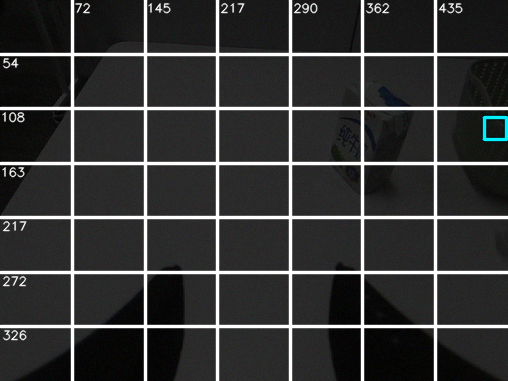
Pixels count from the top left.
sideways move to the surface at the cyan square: 24.1 cm right
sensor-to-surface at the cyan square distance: 42.9 cm
